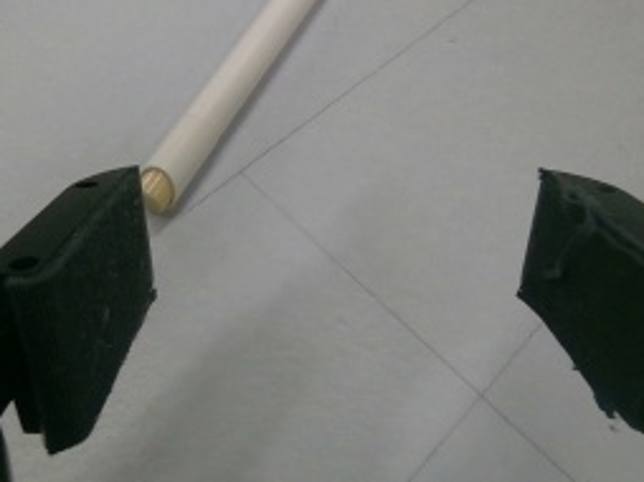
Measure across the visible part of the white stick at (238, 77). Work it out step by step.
Actual size ≈ 1.3 cm
Edges: (220, 65), (255, 90)
Apparent size = √((255 − 220)² + (90 − 65)²) = 43 px
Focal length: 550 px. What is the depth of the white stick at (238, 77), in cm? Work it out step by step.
Depth = focal length × actual size ÷ apparent size = 550 × 1.3 ÷ 43 = 16.6 cm
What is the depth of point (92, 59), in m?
0.180
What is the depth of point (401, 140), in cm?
17.4
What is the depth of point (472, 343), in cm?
14.6
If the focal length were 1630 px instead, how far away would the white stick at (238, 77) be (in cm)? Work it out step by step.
Depth = focal length × actual size ÷ apparent size = 1630 × 1.3 ÷ 43 = 49.3 cm
